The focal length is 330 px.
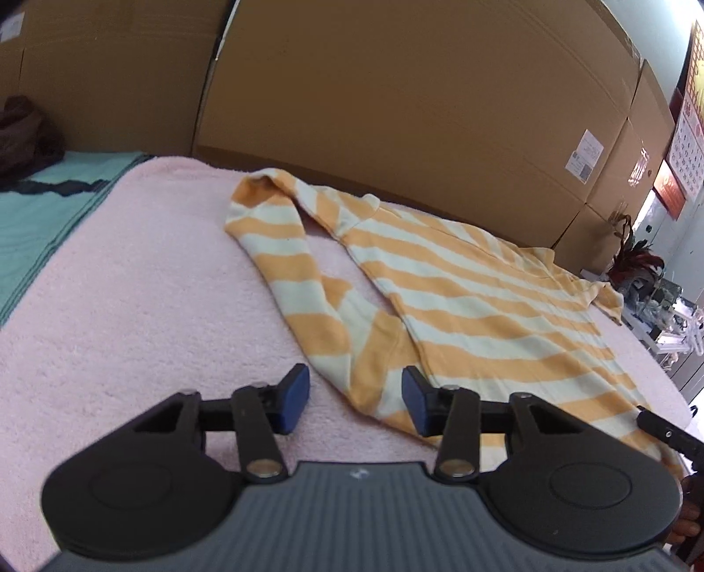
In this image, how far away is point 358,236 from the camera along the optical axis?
31.2 cm

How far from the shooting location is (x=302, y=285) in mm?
209

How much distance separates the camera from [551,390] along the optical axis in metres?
0.23

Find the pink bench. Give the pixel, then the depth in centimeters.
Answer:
[132, 317], 15.2 centimeters

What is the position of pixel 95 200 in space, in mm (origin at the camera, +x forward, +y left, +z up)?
(220, 243, 87)

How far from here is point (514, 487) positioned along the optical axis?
52mm

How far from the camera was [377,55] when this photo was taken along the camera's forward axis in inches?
12.58

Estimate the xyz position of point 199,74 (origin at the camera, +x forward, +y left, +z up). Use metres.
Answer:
(0.307, 0.201, 0.276)

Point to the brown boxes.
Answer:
(418, 110)

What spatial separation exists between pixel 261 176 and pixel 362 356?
0.612 feet

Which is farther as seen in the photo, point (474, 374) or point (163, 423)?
point (474, 374)

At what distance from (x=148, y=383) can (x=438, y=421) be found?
0.13 metres

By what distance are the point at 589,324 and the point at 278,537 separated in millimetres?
486

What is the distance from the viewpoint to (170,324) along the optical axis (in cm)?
16.1

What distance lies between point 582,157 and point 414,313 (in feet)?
1.64

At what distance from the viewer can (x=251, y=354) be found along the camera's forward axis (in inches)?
6.65

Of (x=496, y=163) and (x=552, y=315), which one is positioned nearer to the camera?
(x=552, y=315)

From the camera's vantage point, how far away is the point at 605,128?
0.43 metres

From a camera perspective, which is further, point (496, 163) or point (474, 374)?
point (496, 163)
